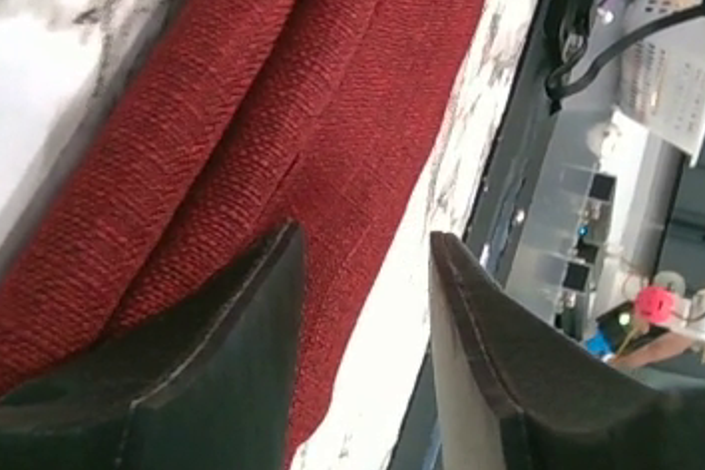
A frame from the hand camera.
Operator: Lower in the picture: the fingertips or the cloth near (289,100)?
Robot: the fingertips
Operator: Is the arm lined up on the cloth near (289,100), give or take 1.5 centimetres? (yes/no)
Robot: no
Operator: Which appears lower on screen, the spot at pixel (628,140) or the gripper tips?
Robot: the gripper tips
